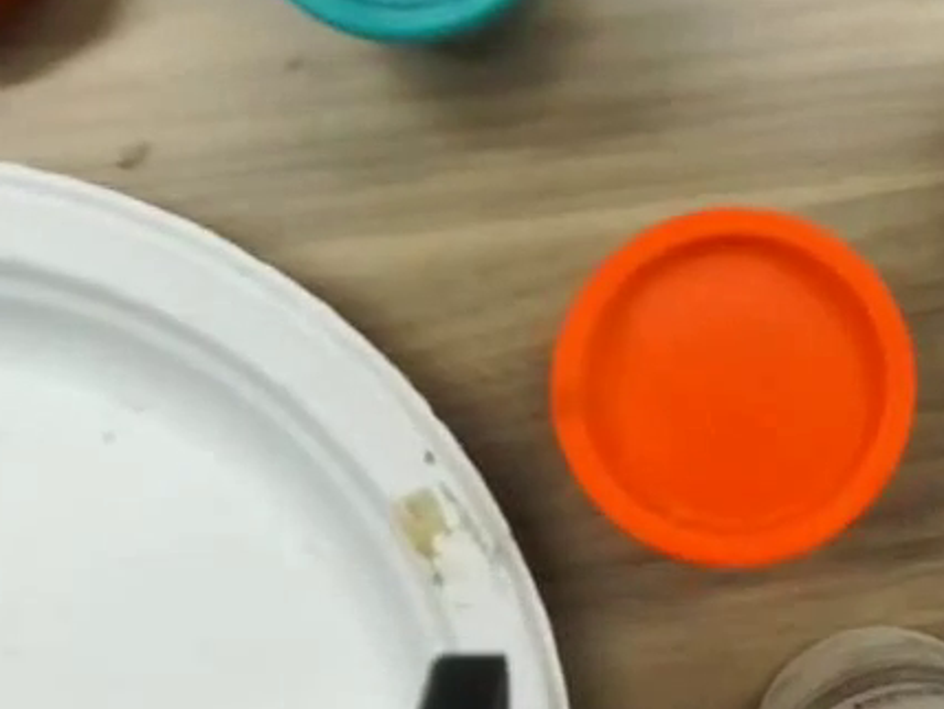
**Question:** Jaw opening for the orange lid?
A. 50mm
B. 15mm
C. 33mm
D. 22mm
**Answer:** A

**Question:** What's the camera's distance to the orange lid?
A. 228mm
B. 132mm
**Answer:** A

